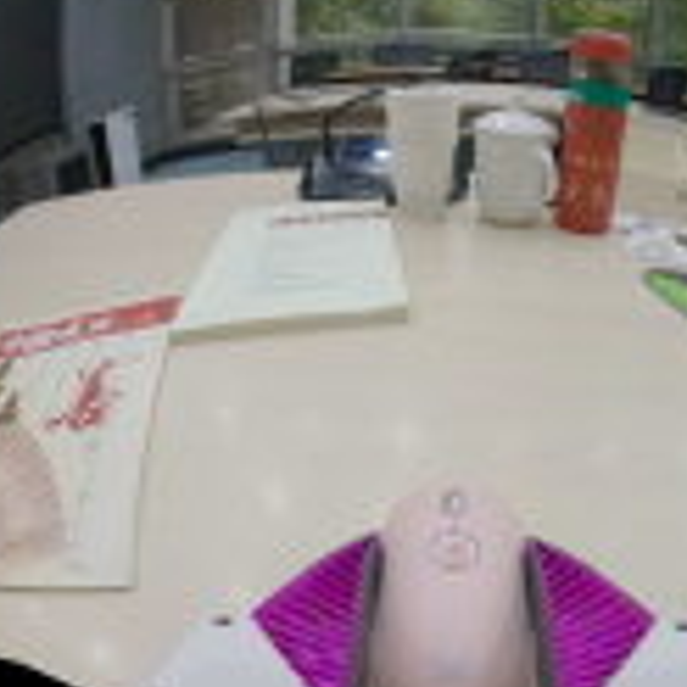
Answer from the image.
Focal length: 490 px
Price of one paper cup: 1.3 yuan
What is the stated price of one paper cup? 1.3 yuan
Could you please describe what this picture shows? A gripper with purple fingers holds a pale pink computer mouse over a light-coloured table, on which there are printed booklets, white cups and a red-orange bottle.
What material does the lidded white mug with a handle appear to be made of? Ceramic or porcelain
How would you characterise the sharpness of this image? The image is rather blurry and low in resolution, so fine print is not legible.
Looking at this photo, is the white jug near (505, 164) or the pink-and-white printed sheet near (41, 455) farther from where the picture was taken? white jug
